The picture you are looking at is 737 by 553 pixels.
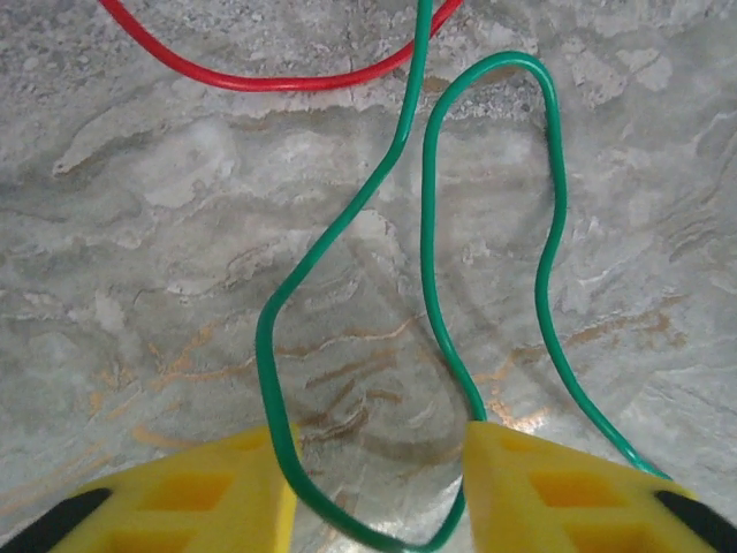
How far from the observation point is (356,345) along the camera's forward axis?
0.356 feet

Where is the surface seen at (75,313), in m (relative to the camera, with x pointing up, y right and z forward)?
(-0.008, -0.066, 0.098)

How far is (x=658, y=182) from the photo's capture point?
0.123 m

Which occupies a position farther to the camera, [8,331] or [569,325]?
[569,325]

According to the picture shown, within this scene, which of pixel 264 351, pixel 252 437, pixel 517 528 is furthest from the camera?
pixel 264 351

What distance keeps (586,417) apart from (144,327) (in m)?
0.112

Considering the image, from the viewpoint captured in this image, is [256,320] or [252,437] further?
[256,320]

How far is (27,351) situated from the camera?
0.317 feet

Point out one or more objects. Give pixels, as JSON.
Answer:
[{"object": "red cable", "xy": [288, 84]}, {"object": "green cable", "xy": [425, 219]}]

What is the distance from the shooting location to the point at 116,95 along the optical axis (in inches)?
3.95

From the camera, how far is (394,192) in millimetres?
111

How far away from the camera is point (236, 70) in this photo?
10.5cm

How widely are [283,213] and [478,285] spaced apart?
0.167 ft

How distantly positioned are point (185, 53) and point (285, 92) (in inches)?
0.94

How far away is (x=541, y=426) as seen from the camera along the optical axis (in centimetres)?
11.6

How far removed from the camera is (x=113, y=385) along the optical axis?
0.326 feet

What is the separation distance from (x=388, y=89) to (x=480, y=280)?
0.172 ft

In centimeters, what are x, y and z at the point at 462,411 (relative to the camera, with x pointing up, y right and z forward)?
(-3.4, 2.2, 11.3)
